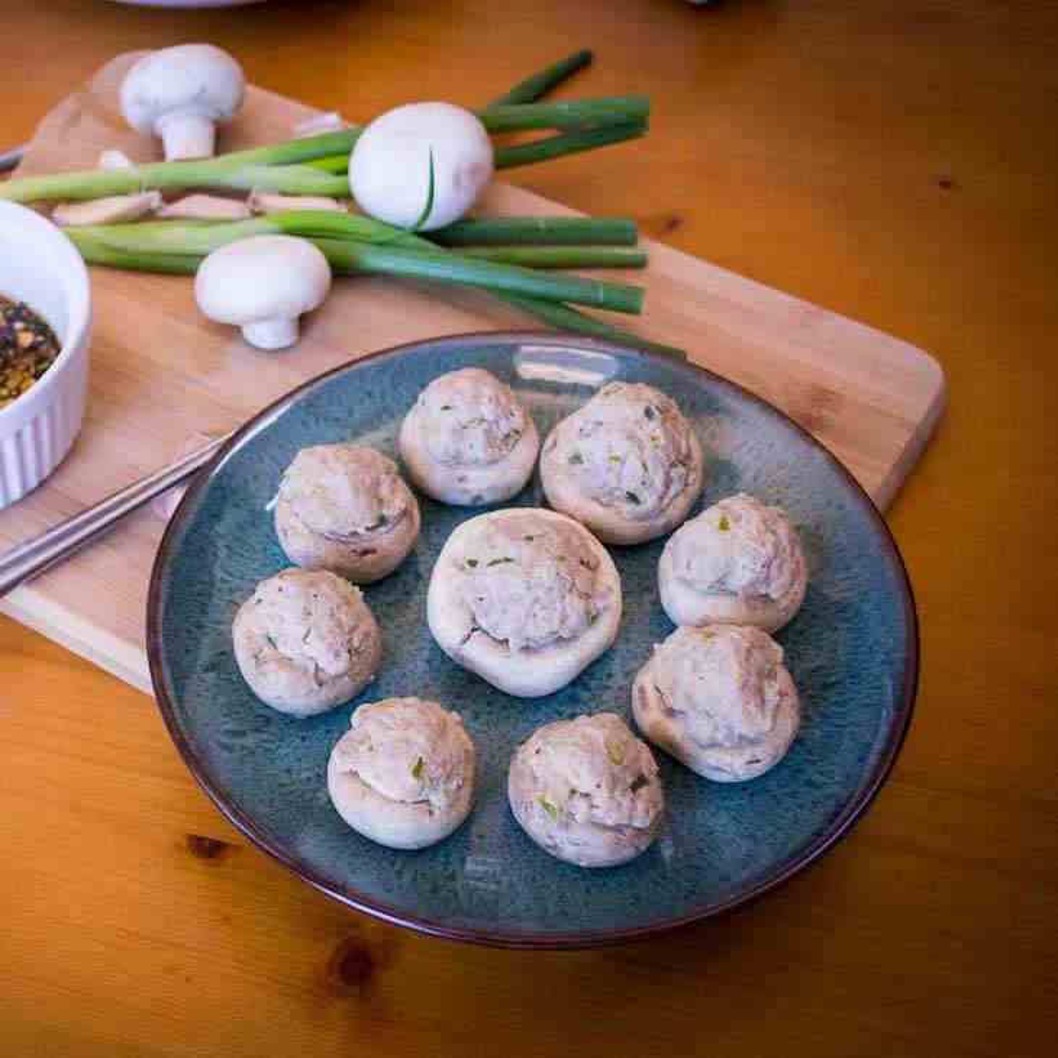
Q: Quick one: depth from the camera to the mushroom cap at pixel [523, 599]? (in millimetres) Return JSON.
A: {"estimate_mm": 551}
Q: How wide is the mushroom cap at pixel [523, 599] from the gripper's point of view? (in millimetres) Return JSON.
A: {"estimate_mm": 51}
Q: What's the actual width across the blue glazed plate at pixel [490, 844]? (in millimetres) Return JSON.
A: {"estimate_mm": 212}
